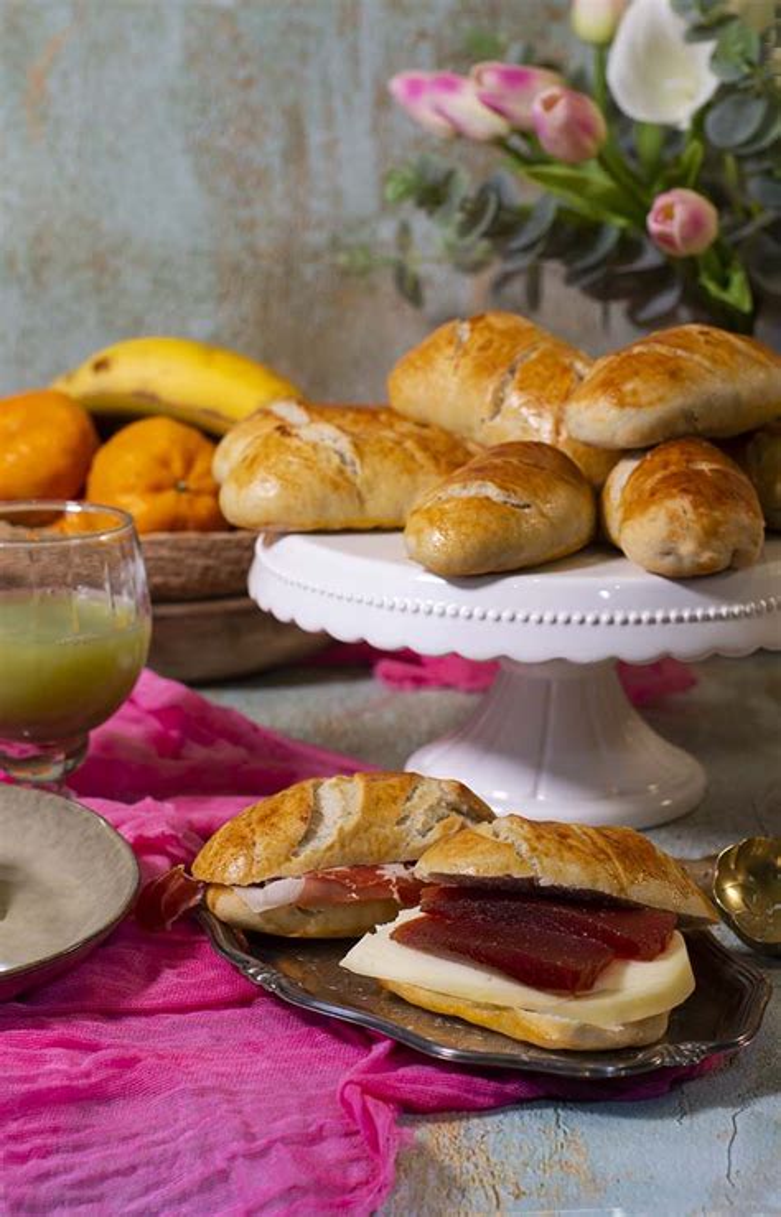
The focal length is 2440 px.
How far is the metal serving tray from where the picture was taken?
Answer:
approximately 971 mm
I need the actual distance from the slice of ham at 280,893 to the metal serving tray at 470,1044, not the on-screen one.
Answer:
approximately 118 mm
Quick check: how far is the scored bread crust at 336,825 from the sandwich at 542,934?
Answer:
approximately 129 mm
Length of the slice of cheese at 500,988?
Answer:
approximately 138 mm
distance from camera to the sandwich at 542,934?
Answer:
approximately 969 mm
